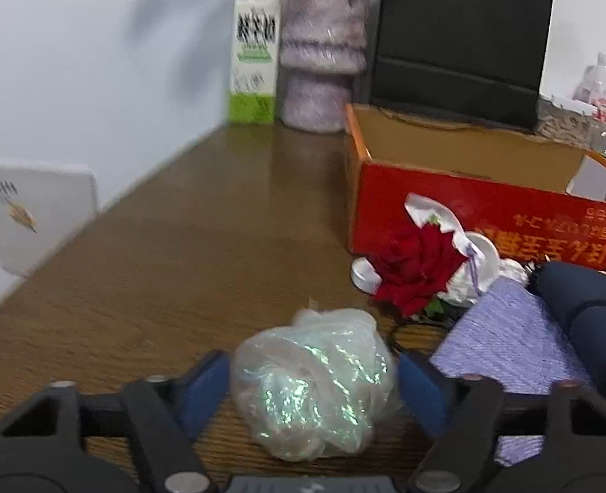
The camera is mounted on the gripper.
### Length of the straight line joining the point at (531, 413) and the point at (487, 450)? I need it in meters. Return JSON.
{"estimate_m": 0.027}

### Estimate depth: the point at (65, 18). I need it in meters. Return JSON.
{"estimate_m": 0.725}

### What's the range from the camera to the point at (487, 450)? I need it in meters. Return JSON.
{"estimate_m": 0.067}

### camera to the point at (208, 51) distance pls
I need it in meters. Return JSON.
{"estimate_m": 0.732}

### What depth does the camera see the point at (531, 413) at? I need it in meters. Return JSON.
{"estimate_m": 0.086}

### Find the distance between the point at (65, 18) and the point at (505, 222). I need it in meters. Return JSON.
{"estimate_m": 0.923}

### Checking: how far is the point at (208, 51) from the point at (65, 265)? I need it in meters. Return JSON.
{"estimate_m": 0.591}

